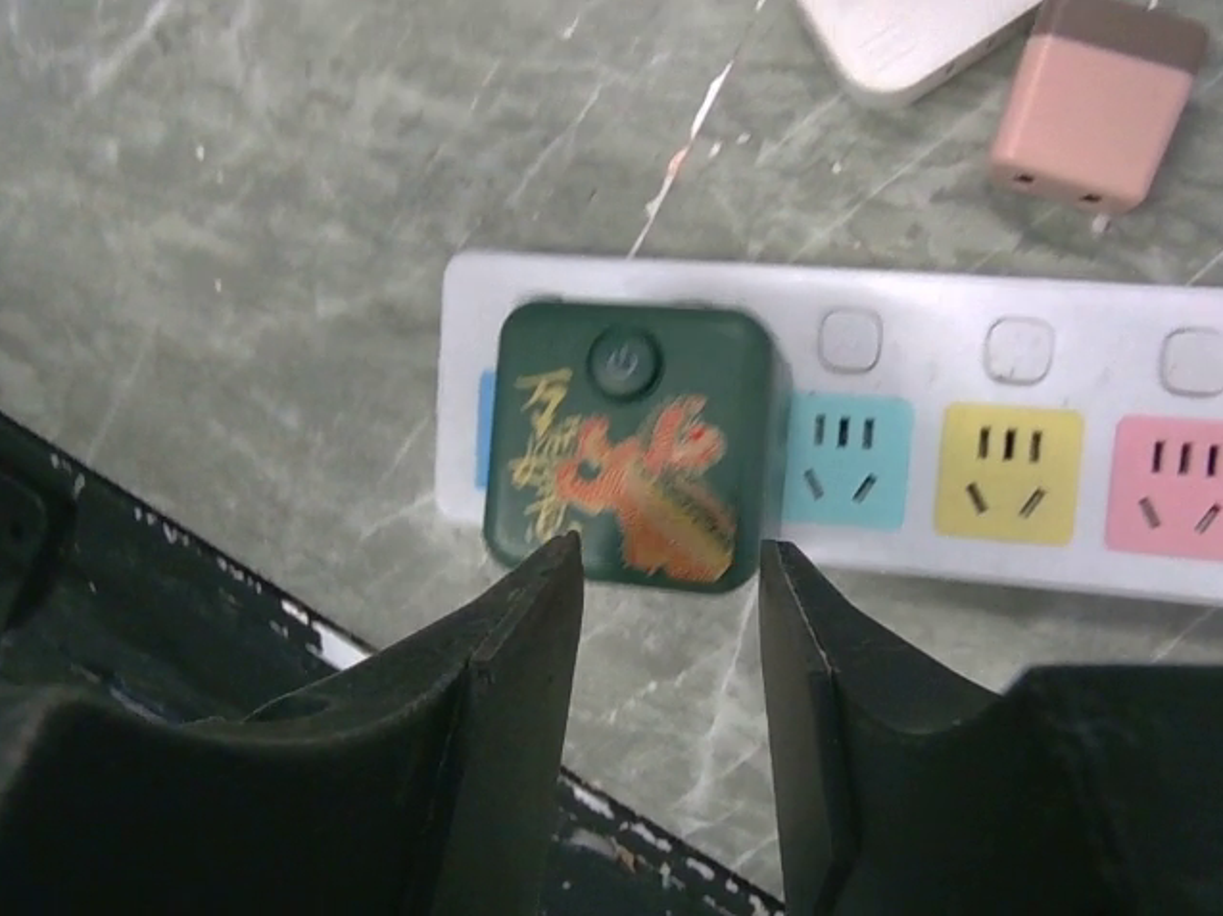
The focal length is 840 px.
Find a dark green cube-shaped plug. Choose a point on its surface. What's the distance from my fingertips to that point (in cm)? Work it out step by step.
Where the fingertips would meet: at (672, 556), depth ≈ 14.9 cm
Dark green cube-shaped plug: at (640, 388), depth ≈ 16.1 cm
Forward = object depth - fingertip depth = 16.1 - 14.9 = 1.2 cm
Right of the fingertips ≈ -0.7 cm
Down from the fingertips ≈ -3.1 cm
Total distance = √(forward² + right² + down²) = √(1.2² + (-0.7)² + (-3.1)²) = 3.4 cm
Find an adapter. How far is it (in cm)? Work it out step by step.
Position in the image: (1116, 52)
Opposite edges: (1016, 75), (1174, 128)
Apparent size = √((1174 - 1016)² + (128 - 75)²) = 167 px
True size ≈ 4.1 cm
Depth = focal length × true size / apparent size = 840 × 4.1 / 167 = 20.6 cm
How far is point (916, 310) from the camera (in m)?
0.212
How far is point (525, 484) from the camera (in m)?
0.165
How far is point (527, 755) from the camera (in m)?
0.105
